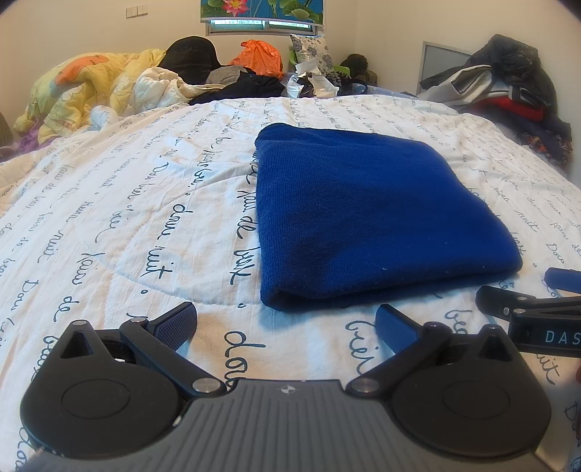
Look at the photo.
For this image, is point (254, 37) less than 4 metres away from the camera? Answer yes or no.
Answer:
yes
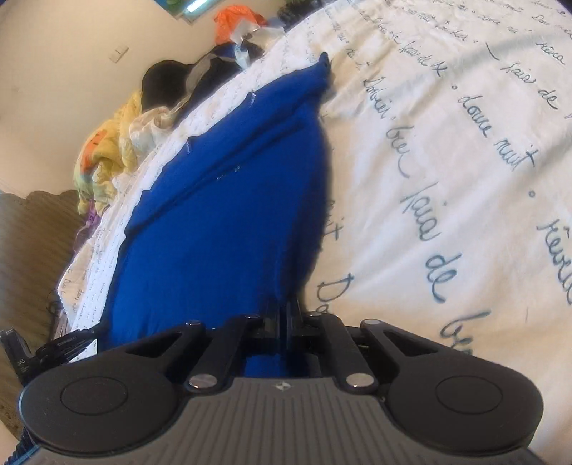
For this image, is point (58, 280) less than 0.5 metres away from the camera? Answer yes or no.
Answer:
no
